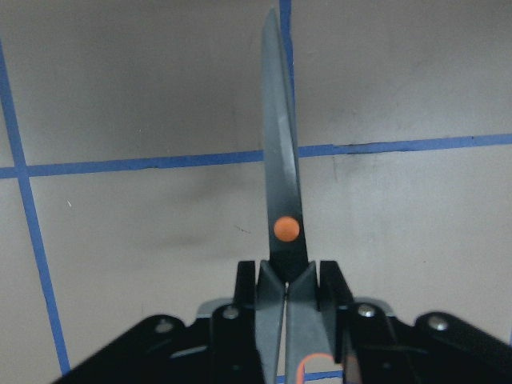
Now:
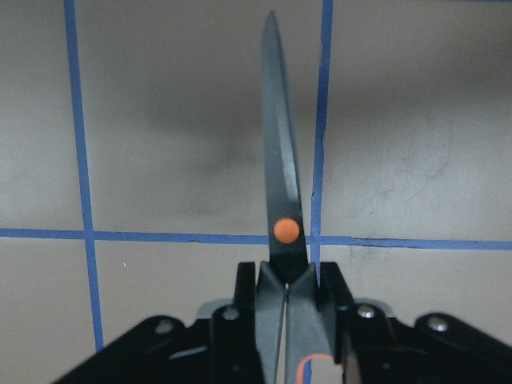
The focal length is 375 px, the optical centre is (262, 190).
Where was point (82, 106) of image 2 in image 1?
out of view
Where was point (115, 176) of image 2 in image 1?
[45, 94]
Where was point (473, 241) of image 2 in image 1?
[469, 137]
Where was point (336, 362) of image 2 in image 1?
on the gripper
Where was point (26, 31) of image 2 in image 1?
out of view
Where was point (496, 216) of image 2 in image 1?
[492, 105]
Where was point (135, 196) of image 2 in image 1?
[72, 117]
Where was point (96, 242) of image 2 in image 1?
[31, 179]
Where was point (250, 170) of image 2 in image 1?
[208, 72]
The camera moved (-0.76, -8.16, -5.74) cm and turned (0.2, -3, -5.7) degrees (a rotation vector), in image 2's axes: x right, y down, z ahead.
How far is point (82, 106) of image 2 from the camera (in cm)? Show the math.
In image 1: out of view, so can't triangulate
Depth ~ 36.3 cm
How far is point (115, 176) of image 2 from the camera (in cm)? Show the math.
In image 1: (45, 94)
Lens distortion: small
Without the rotation = (45, 94) rotated by (-0.2, 3, 5.7) degrees = (81, 78)
Shift in y = 78 - 176 = -98 px
Pixels from centre = 78 - 190 = -112 px
Depth = (focal length * move down - pixels from centre * move ahead) / shift = (375 * (-8.16) - (-112) * (-5.74)) / (-98) = (-3060 - 642.88) / (-98) = -3702.88 / (-98) = 37.8 cm
